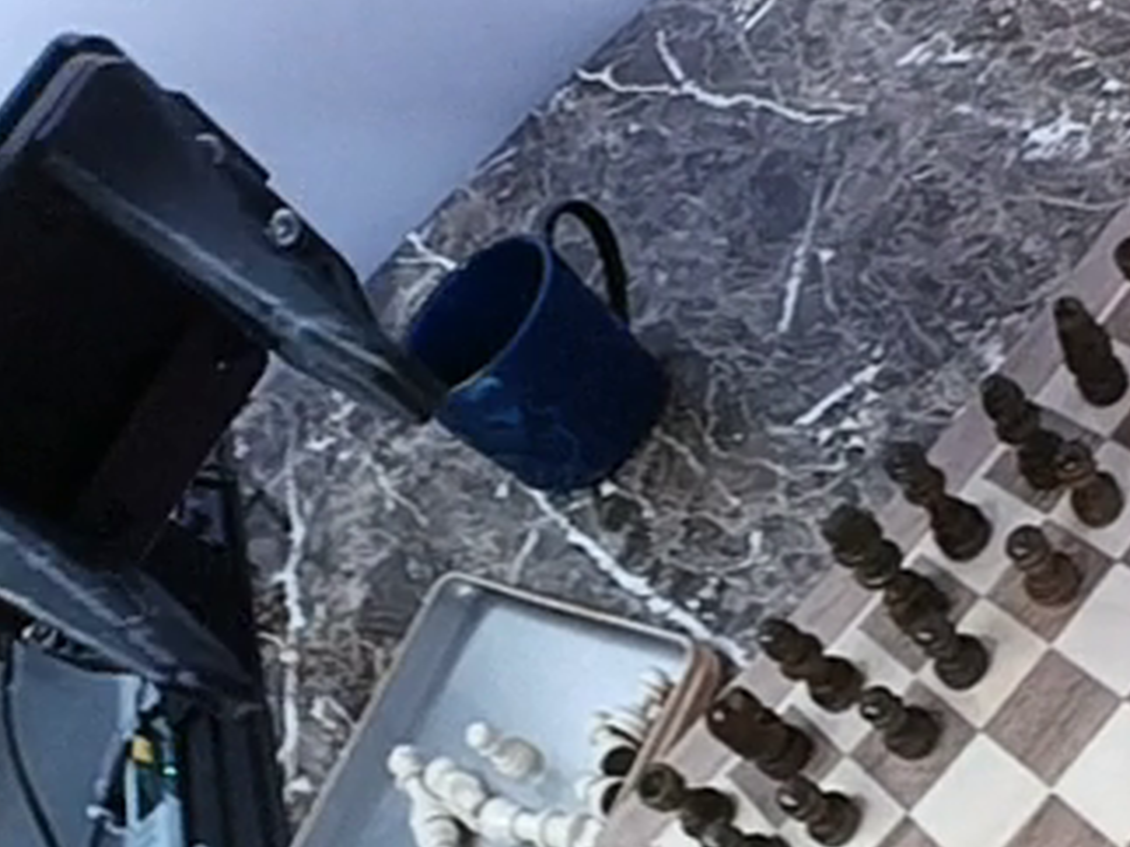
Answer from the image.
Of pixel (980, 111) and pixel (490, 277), pixel (980, 111) is lower.
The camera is 31.4 centimetres above the tabletop.
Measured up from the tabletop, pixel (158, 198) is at 27.8 centimetres.
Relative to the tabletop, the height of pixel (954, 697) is 2.5 centimetres.
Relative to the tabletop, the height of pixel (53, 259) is 27.9 centimetres.
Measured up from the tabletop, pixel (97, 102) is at 29.2 centimetres.
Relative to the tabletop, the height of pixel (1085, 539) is 2.6 centimetres.
